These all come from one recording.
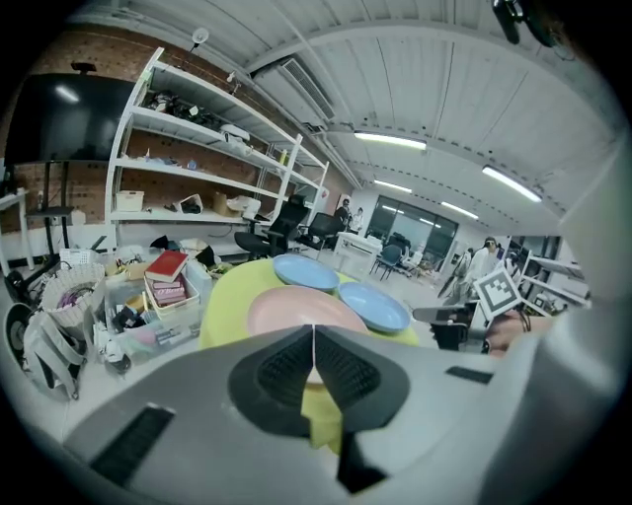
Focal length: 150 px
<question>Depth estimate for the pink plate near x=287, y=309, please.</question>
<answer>Approx. 331 mm</answer>
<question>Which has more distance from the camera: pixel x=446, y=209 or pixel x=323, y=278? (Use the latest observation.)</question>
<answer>Pixel x=446, y=209</answer>
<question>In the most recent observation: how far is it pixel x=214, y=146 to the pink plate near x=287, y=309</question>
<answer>Approx. 2160 mm</answer>
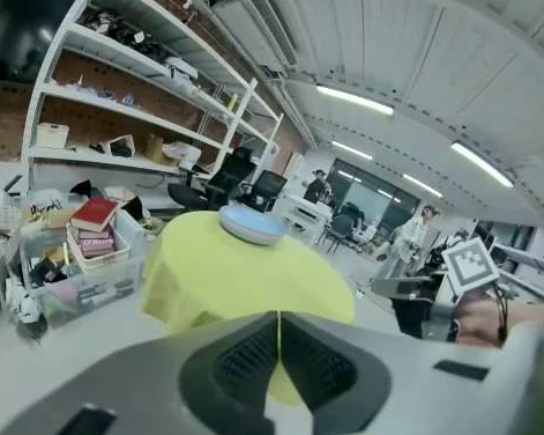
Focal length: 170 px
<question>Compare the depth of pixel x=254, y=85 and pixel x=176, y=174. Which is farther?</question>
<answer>Pixel x=176, y=174</answer>
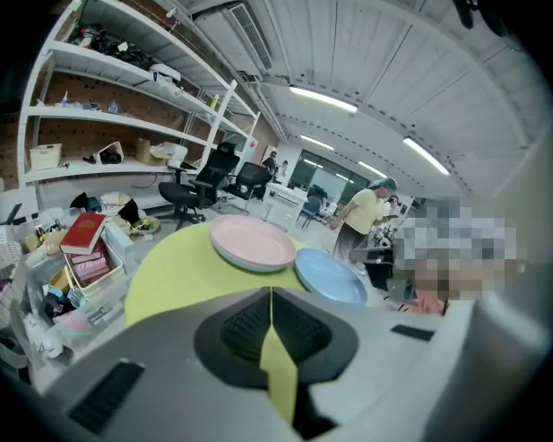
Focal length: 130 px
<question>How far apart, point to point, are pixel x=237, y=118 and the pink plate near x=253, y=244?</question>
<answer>Approx. 3386 mm</answer>
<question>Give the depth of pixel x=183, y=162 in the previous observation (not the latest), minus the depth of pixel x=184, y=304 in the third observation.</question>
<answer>1651 mm</answer>
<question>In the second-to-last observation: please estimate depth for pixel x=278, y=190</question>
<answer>Approx. 2705 mm</answer>
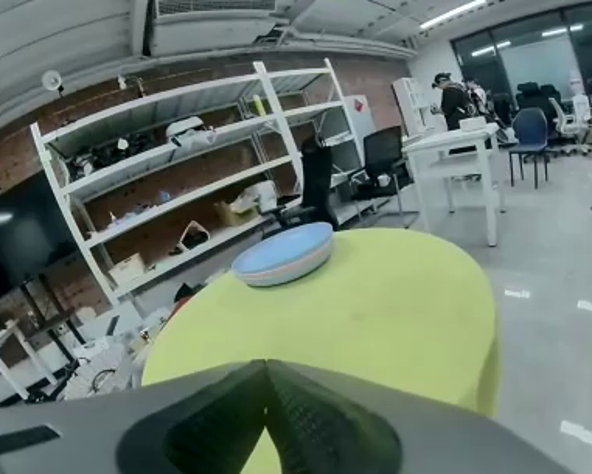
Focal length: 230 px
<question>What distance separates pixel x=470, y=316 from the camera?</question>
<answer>Approx. 235 mm</answer>
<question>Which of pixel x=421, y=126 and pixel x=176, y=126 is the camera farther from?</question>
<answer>Pixel x=421, y=126</answer>
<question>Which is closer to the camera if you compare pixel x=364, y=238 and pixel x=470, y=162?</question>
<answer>Pixel x=364, y=238</answer>
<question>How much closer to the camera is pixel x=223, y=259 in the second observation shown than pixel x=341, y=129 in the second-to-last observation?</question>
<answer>2769 mm</answer>
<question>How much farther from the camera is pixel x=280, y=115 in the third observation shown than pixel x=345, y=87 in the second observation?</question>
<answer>1477 mm</answer>
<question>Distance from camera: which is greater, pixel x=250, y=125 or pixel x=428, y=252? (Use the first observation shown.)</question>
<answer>Pixel x=428, y=252</answer>
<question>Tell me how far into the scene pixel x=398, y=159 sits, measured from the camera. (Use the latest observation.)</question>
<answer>Approx. 2139 mm</answer>
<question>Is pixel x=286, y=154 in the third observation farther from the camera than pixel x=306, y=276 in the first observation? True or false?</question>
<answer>True</answer>
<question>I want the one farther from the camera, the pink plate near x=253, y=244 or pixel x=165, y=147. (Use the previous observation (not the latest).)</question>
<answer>Pixel x=165, y=147</answer>
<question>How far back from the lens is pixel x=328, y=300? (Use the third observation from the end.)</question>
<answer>Approx. 408 mm</answer>
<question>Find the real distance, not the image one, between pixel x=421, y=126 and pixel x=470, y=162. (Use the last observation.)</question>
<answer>Approx. 3675 mm</answer>
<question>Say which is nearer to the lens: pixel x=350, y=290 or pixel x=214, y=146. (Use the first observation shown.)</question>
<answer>Pixel x=350, y=290</answer>
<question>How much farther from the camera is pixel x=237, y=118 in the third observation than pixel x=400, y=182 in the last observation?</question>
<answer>384 mm</answer>
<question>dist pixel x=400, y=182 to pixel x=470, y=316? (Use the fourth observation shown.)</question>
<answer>Approx. 2232 mm</answer>
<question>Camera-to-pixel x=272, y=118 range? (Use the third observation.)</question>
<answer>Approx. 3481 mm</answer>
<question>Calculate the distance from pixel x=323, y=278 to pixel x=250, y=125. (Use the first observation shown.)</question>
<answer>Approx. 2245 mm</answer>
